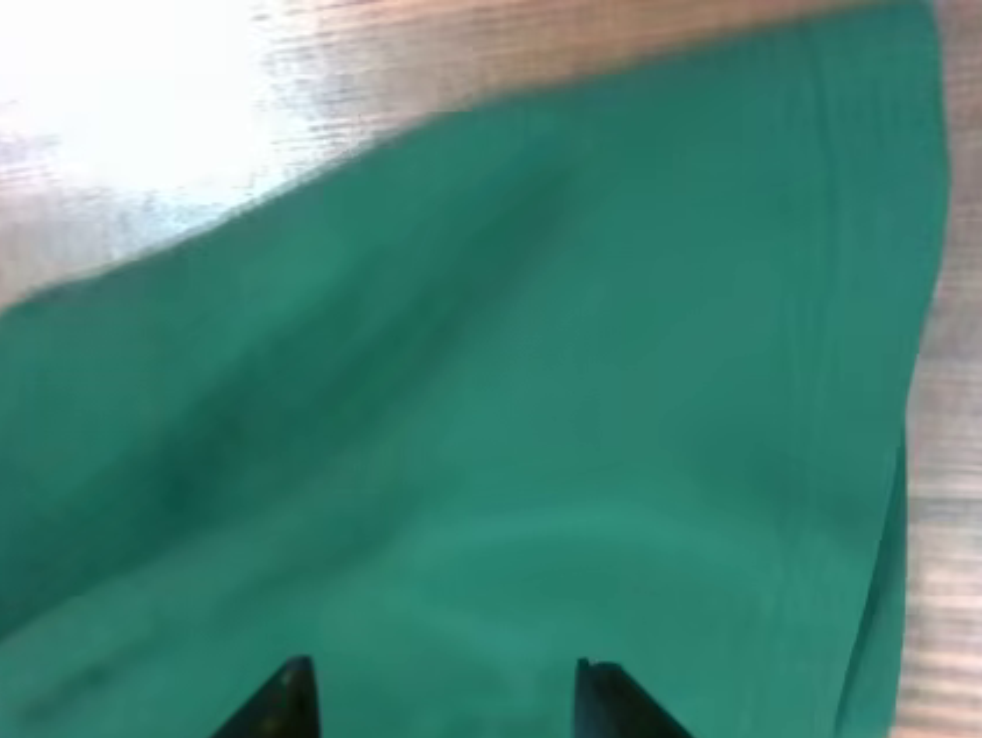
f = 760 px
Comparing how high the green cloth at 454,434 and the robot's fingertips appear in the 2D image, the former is higher.
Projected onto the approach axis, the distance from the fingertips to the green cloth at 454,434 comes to 11.1 centimetres.
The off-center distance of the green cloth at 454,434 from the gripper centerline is 0.3 centimetres left.
